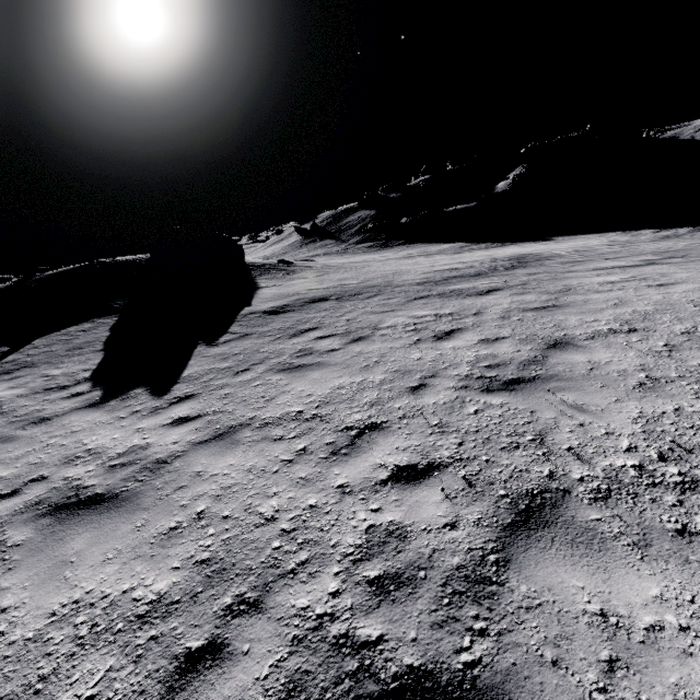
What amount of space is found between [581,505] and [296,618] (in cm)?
247

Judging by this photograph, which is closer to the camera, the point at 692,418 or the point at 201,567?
the point at 201,567

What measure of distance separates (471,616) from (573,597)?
685mm

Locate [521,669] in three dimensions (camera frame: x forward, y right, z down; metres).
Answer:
(2.01, 0.98, 1.84)

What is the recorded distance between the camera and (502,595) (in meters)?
2.41

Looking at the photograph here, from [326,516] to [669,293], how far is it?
9.28m

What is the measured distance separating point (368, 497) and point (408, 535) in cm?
61

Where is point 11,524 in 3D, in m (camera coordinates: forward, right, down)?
(4.00, -3.87, 1.99)

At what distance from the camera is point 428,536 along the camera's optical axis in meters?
2.95

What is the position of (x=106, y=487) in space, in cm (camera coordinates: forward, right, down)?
(439, -306, 172)

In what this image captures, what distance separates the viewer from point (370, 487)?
363cm

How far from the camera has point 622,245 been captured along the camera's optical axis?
22062mm

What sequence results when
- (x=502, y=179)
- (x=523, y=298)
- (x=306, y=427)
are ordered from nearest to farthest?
1. (x=306, y=427)
2. (x=523, y=298)
3. (x=502, y=179)

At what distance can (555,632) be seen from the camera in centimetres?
215

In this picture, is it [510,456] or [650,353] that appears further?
[650,353]

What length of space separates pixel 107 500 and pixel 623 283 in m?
12.2

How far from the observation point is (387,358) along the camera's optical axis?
696 cm

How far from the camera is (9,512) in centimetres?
421

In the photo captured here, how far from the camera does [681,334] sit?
577cm

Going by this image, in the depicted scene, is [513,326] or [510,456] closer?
[510,456]

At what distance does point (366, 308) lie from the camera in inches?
445

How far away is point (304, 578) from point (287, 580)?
14 centimetres

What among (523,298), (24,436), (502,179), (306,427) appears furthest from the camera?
(502,179)
